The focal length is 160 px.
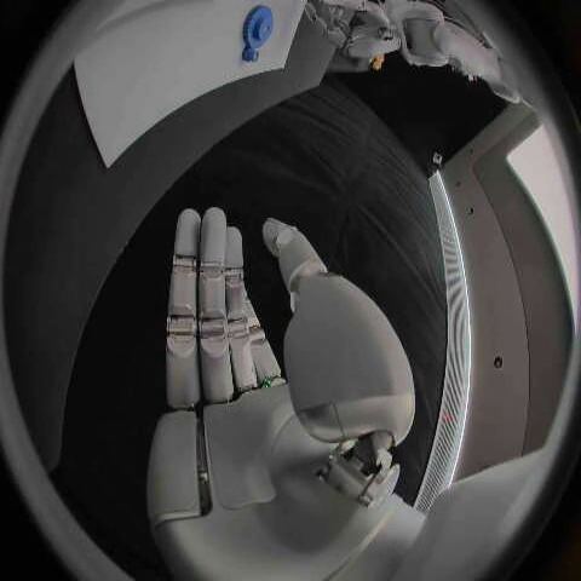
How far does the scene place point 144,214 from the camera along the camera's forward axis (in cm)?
17.9

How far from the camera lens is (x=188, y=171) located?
22.1cm

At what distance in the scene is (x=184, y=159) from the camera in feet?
0.660

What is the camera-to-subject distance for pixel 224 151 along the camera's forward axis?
257 mm

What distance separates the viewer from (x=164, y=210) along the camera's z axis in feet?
0.638

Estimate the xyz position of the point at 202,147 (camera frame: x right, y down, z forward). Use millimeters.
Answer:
(-147, -203, 224)

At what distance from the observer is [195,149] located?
0.692 feet

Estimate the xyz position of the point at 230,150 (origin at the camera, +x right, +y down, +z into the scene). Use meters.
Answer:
(-0.108, -0.218, 0.264)

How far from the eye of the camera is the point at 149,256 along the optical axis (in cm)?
17.8

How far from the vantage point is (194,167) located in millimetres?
226

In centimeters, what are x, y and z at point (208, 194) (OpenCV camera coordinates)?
(-12.6, -12.5, 23.2)

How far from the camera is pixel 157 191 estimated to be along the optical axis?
0.608 feet
